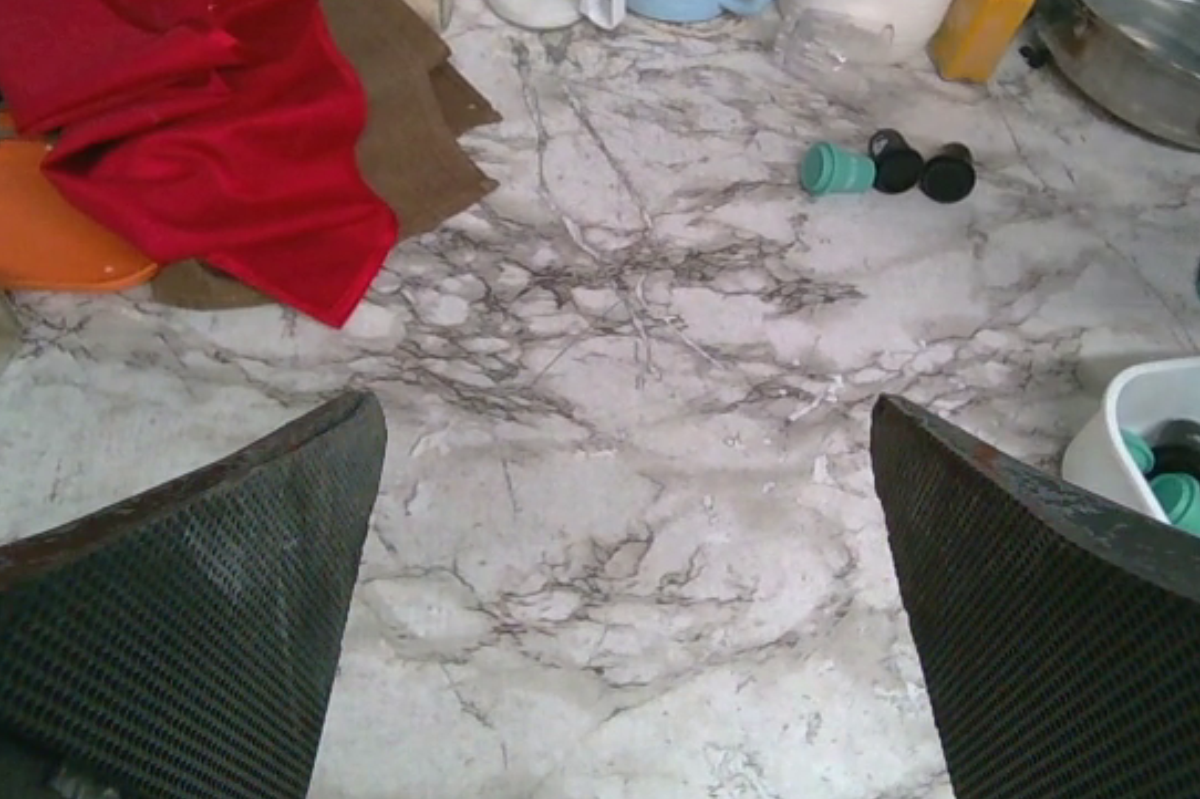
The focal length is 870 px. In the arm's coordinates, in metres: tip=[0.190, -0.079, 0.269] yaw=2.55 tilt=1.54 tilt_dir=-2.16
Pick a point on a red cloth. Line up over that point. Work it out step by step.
Red cloth: at (202, 98)
Going straight down, the gripper lands at: (511, 737)
Error right in the image ≈ -0.199 m
Error up in the image ≈ 0.301 m
Image right, in the arm's axes = (cos(yaw), sin(yaw)) = (cos(2.55), sin(2.55)) = (-0.830, 0.558)
Image up, in the arm's axes = (-sin(yaw), cos(yaw)) = (-0.558, -0.830)
Move = error right × image right + error up × image up = -0.199 × (-0.830, 0.558) + 0.301 × (-0.558, -0.830) = (-0.003, -0.361) m
Goal = tip + move = (0.190, -0.079) + (-0.003, -0.361) = (0.187, -0.440) m
Length of the move = √((-0.003)² + (-0.361)²) = 0.361 m
Lined up before the move (within 0.02 m)? 0.361 ≥ 0.02, so no
